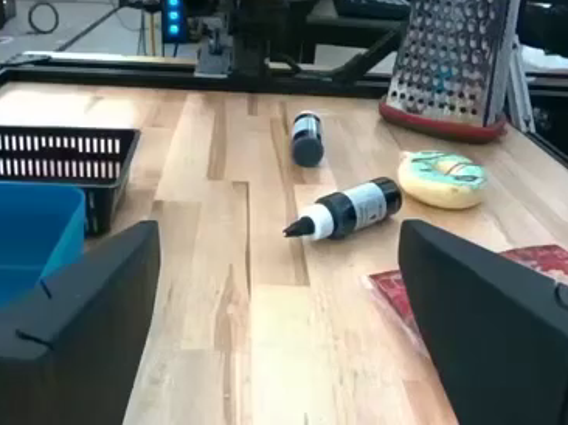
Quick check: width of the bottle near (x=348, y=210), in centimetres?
3 centimetres
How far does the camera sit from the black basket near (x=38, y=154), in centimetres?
47 centimetres
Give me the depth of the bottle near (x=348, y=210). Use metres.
0.41 metres
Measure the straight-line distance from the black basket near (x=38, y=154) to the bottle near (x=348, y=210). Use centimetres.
29 centimetres
